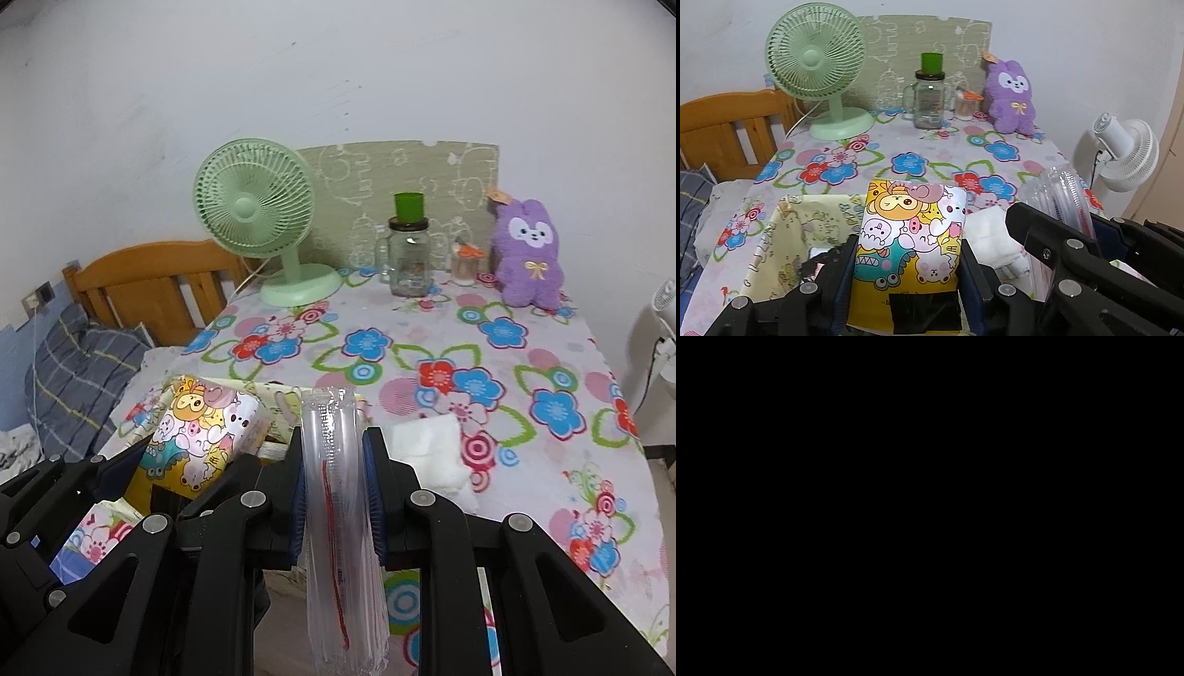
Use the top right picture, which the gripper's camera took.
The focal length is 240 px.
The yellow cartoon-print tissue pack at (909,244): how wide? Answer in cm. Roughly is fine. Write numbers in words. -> five centimetres
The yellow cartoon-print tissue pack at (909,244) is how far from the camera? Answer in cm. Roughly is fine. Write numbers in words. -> ten centimetres
